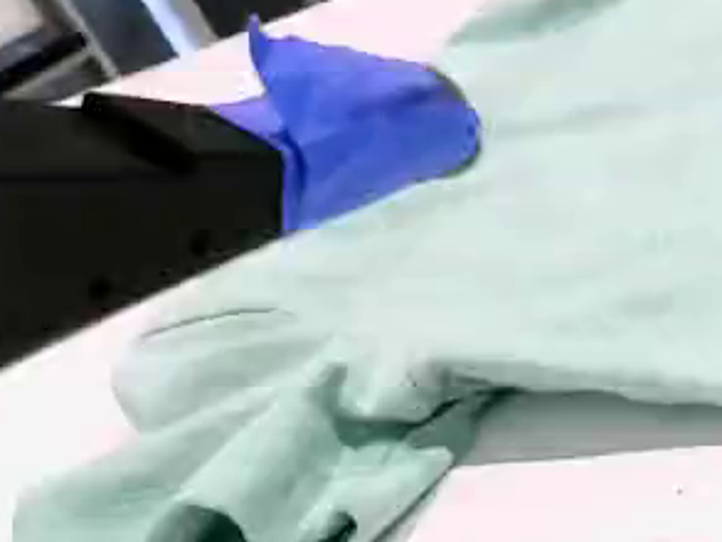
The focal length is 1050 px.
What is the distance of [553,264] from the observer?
177 millimetres

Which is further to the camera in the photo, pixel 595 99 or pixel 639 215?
pixel 595 99

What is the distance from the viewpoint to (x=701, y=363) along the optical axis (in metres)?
0.130

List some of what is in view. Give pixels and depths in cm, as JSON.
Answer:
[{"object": "rumpled sleeve", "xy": [223, 496], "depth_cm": 15.2}]

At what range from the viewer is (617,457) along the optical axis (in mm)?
134

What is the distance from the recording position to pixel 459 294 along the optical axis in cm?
18.4

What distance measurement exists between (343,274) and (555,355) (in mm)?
81

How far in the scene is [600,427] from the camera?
0.141 metres

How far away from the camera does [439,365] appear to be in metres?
0.158

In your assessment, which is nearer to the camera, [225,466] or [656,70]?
[225,466]

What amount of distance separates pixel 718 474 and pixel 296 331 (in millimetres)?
97

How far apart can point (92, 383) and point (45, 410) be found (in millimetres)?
11

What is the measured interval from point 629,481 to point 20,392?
184 millimetres

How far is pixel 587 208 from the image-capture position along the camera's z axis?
19.0cm

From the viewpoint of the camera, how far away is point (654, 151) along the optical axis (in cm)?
19.5

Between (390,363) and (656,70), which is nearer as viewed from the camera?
(390,363)

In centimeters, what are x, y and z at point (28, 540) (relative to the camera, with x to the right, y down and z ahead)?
(-4.6, 4.2, 17.8)

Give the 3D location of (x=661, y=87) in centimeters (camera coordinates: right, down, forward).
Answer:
(6.5, -4.4, 22.2)
